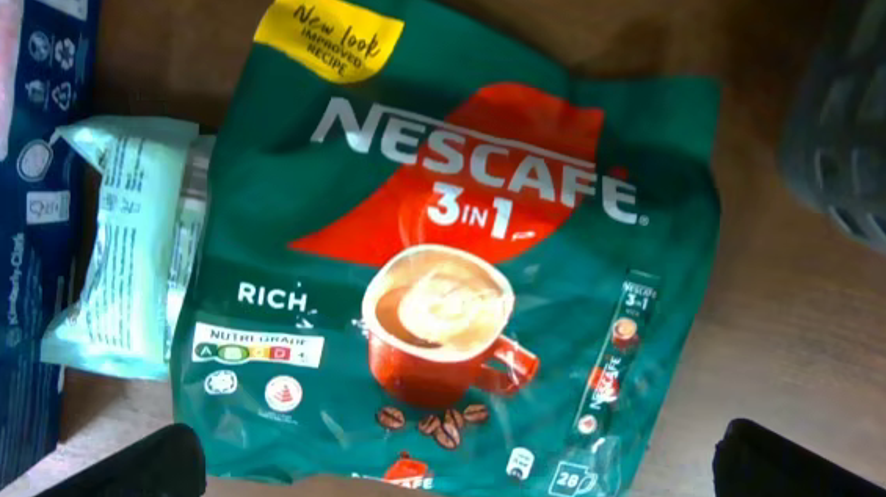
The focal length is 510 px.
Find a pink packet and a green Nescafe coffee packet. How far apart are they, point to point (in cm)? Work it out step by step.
Pink packet: at (7, 21), depth ≈ 18.2 cm
Green Nescafe coffee packet: at (457, 253), depth ≈ 19.1 cm
Difference in the image plane ≈ 18.2 cm
Depth difference = 19.1 − 18.2 = 0.9 cm
Straight-line distance = √(difference in the image plane² + depth difference²) = √(18.2² + 0.9²) = 18.2 cm
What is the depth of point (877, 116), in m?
0.179
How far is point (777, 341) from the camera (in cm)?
28.2
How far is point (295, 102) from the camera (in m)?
0.192
